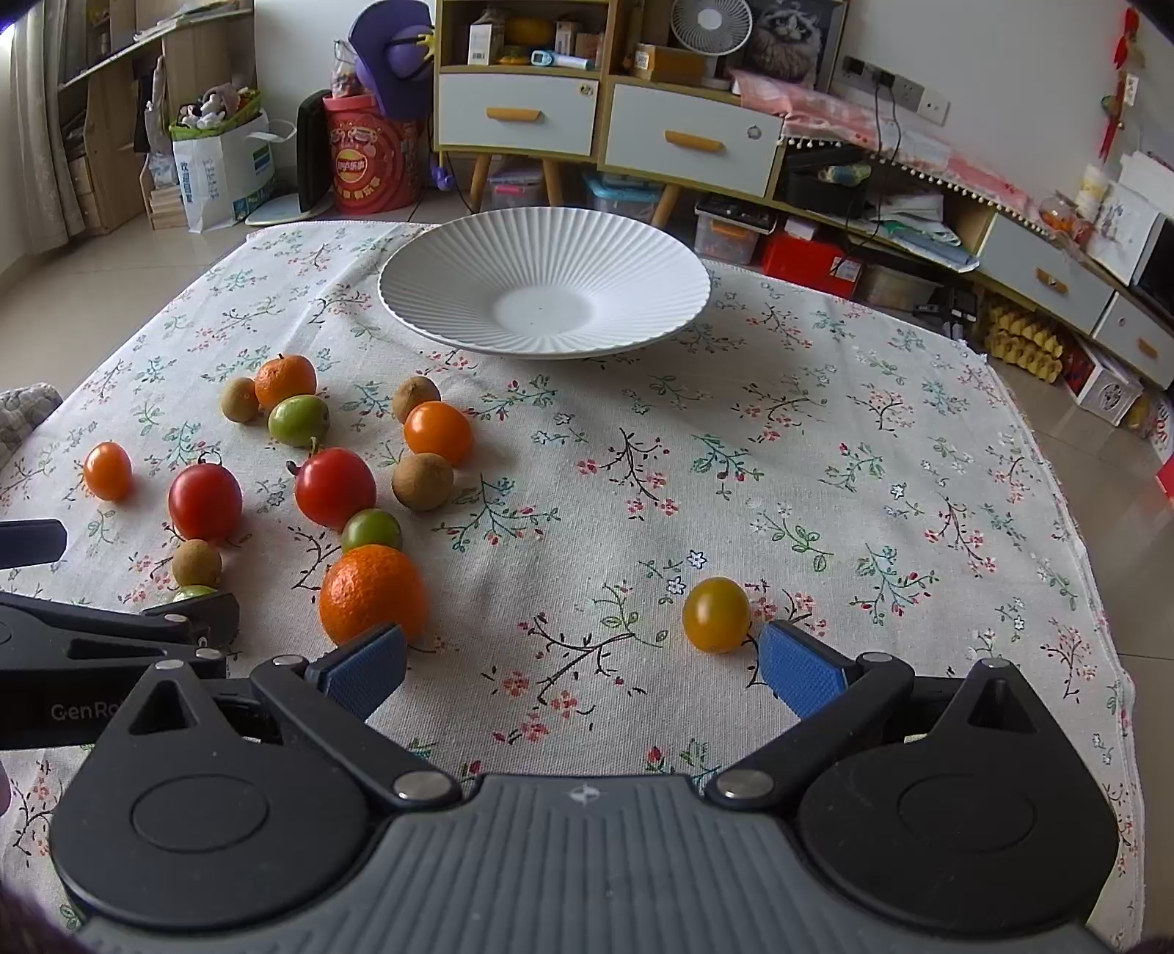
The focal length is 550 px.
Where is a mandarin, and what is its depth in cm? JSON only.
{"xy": [371, 593], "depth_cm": 17.8}
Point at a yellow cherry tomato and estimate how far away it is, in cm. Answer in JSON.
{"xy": [716, 613], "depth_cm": 20.8}
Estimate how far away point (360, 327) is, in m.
0.333
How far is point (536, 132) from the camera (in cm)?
100.3
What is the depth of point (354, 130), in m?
1.050
